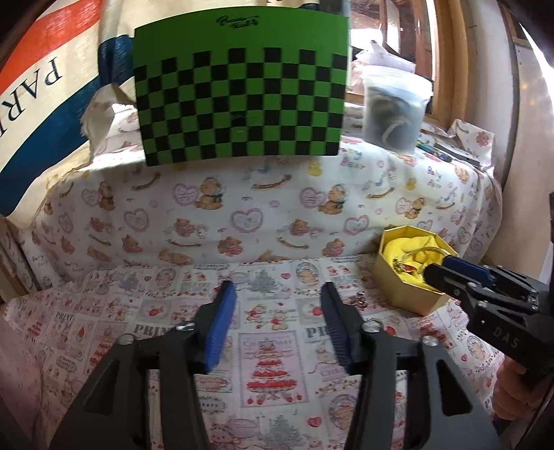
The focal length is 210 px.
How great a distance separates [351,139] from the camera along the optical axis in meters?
0.225

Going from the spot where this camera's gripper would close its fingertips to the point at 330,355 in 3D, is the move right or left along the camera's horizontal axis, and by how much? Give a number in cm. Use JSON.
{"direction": "right", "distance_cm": 4.9}

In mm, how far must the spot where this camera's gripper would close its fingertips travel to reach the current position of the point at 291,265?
128

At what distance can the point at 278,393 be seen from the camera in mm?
135

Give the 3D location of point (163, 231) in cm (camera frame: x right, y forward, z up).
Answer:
(-12.8, 21.9, 0.0)

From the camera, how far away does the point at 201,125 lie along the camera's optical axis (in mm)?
144

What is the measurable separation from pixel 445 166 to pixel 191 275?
363mm

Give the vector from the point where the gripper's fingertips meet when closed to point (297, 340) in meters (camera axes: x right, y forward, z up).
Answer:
(0.021, 0.047, -0.066)

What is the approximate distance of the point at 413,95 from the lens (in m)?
0.167

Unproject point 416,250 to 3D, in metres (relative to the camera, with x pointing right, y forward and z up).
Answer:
(0.194, 0.247, -0.027)

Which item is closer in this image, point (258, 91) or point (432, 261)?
point (258, 91)

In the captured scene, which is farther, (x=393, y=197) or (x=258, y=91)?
(x=393, y=197)

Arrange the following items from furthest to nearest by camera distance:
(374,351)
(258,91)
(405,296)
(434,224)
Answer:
1. (434,224)
2. (405,296)
3. (258,91)
4. (374,351)

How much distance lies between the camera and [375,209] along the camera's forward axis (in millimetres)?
239

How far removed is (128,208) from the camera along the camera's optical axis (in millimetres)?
197

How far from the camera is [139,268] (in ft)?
0.790

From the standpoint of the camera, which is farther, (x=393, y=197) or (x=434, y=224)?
(x=434, y=224)

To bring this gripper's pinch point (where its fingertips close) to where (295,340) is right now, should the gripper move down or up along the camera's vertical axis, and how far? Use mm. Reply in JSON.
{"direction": "down", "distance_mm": 66}

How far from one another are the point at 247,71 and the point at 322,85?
58 mm

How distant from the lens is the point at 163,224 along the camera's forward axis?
0.214m

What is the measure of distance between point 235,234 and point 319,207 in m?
0.098

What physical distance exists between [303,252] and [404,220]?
0.490 ft

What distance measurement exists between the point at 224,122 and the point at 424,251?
0.287 meters

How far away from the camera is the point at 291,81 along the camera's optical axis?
0.429 feet

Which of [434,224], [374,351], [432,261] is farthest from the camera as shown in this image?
[434,224]

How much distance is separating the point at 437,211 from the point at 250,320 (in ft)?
0.972

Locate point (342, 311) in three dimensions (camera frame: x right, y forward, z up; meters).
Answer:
(0.030, 0.087, -0.036)
